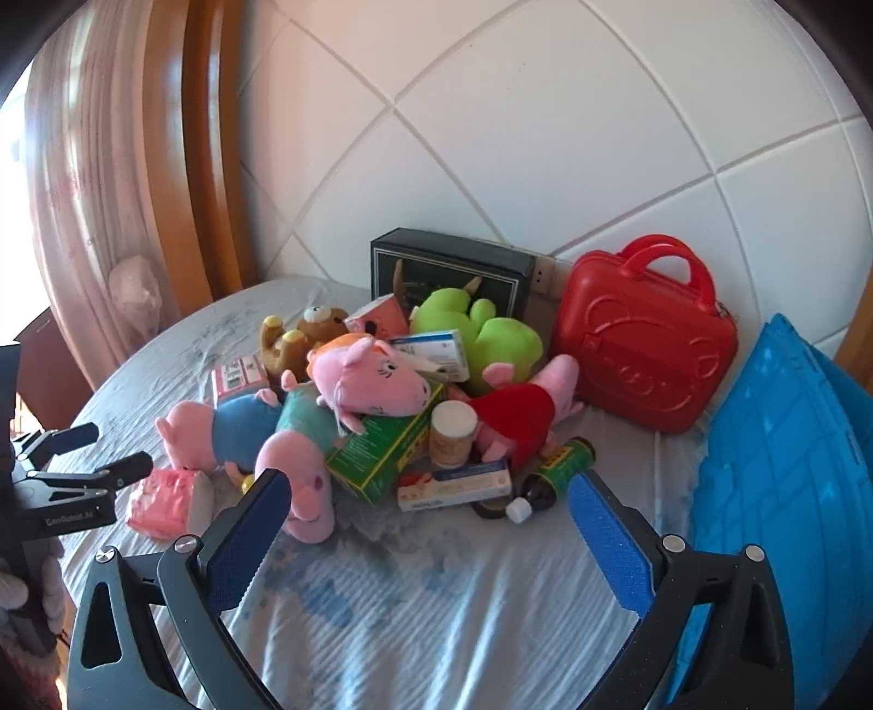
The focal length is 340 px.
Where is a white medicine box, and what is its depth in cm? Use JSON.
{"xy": [456, 486], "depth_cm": 37.3}
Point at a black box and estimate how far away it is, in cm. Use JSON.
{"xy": [448, 273], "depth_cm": 52.8}
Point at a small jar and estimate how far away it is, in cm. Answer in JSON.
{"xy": [453, 435], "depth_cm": 35.5}
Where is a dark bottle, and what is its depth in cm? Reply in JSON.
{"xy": [551, 475], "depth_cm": 37.0}
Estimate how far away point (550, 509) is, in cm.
38.5
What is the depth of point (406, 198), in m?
0.607
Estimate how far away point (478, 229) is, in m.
0.592
